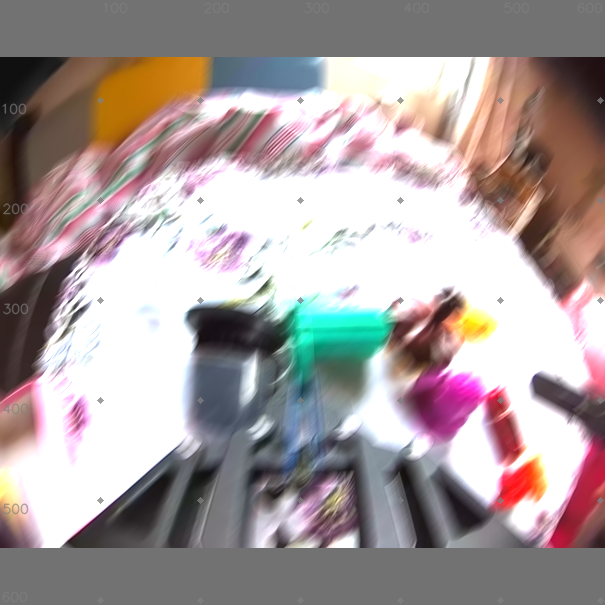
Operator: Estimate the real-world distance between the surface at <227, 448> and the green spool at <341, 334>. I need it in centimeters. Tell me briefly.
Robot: Around 8.7 cm, point to point.
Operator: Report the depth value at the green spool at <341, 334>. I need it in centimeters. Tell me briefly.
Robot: Around 13.1 cm.
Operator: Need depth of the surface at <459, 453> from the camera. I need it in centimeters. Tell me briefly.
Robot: Close to 12.2 cm.
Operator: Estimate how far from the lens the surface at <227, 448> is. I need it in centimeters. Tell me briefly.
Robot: I'd say 6.6 cm.
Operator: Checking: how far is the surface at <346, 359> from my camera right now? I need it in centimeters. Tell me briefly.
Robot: Close to 15.5 cm.
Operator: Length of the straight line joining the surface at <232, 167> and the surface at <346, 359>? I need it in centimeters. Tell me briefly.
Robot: approx 30.1 cm
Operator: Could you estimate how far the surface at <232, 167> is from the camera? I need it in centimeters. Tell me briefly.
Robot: Looks like 27.0 cm.
